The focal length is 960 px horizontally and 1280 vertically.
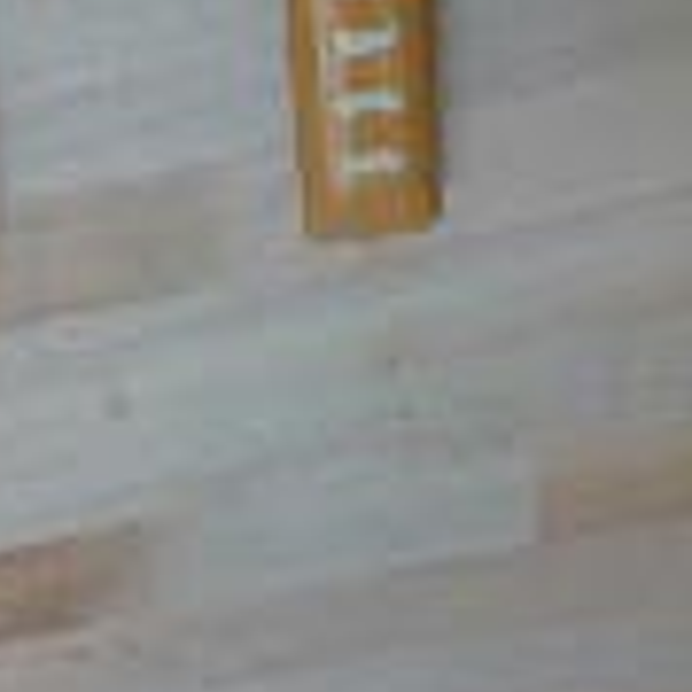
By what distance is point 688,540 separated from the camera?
38.5 centimetres

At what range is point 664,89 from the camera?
1.078 ft

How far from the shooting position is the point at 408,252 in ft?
1.15

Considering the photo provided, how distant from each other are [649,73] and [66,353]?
0.22m

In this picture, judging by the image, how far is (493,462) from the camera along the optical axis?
0.38 m

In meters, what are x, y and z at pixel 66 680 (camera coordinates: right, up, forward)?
(-0.117, -0.104, 0.399)

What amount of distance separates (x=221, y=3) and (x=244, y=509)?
0.15 metres

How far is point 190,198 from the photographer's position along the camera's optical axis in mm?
339

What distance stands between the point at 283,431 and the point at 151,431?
0.05 meters

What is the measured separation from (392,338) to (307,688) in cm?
12.5

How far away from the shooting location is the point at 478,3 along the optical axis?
32.0 centimetres

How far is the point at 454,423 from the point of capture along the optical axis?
0.37 m

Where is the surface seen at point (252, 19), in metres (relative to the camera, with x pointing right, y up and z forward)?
(-0.031, 0.081, 0.320)

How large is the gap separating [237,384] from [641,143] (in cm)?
15.9

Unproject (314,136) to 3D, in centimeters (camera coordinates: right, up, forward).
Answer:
(-1.0, 5.2, 31.8)

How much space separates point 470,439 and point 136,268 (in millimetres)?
136

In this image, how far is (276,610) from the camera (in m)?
0.39

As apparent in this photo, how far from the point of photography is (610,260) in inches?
13.80
